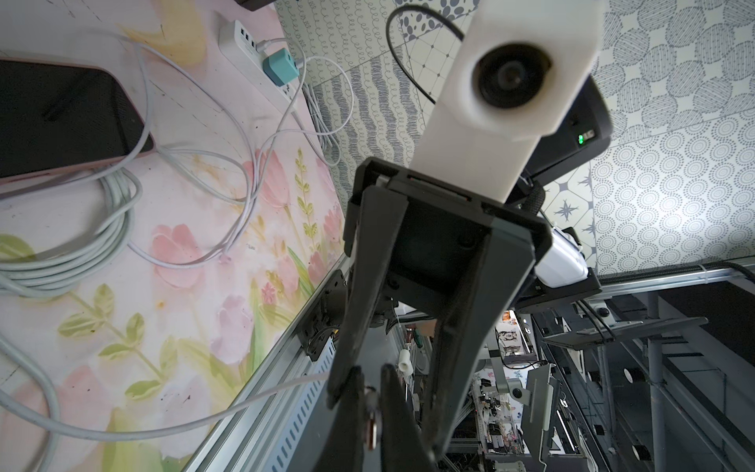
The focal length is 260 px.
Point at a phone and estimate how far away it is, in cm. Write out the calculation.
Pixel: (72, 125)
Opposite edges: (71, 65), (71, 171)
Apparent size = 171 - 65 = 106 px
Actual size ~ 8.6 cm
Depth = focal length * actual size / apparent size = 260 * 8.6 / 106 = 21.1 cm
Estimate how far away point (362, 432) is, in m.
0.066
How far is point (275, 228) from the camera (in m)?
0.443
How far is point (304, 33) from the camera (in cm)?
67.5
